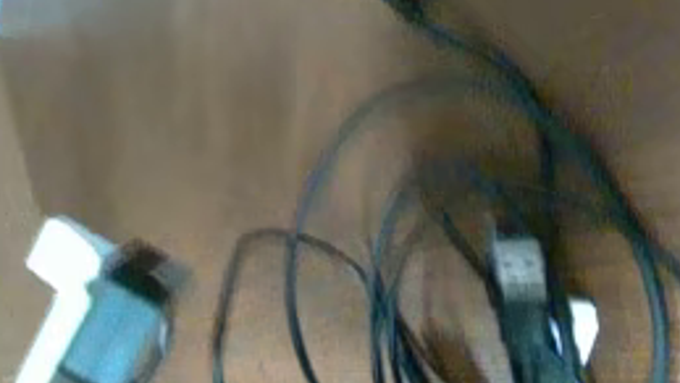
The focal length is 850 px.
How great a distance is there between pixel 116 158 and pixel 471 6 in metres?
0.446

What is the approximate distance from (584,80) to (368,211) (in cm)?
12.9

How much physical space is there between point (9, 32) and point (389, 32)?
734mm

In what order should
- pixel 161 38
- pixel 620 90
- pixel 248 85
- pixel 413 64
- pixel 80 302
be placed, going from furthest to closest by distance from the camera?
pixel 161 38 → pixel 248 85 → pixel 413 64 → pixel 80 302 → pixel 620 90

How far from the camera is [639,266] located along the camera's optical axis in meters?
0.232

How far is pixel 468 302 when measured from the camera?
301 millimetres

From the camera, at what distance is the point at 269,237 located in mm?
437

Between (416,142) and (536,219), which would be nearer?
(536,219)

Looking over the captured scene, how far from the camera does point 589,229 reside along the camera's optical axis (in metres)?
0.244

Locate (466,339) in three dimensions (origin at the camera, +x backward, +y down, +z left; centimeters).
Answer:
(-30.7, 5.4, -4.5)

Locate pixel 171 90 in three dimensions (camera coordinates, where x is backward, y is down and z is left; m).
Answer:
(-0.516, -0.060, 0.102)

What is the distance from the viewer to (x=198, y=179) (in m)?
0.510

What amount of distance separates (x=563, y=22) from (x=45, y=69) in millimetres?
658

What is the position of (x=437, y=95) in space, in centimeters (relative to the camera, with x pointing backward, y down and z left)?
(-29.2, -3.1, -3.2)

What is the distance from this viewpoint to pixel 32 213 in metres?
1.021

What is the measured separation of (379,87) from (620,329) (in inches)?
5.05

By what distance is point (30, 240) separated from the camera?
39.87 inches

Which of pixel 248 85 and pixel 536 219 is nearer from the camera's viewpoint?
pixel 536 219

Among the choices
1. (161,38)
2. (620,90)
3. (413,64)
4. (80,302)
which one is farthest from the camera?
(161,38)

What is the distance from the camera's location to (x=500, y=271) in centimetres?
26.1

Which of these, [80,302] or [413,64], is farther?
[413,64]

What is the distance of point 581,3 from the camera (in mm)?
231

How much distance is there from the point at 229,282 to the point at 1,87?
65.7cm
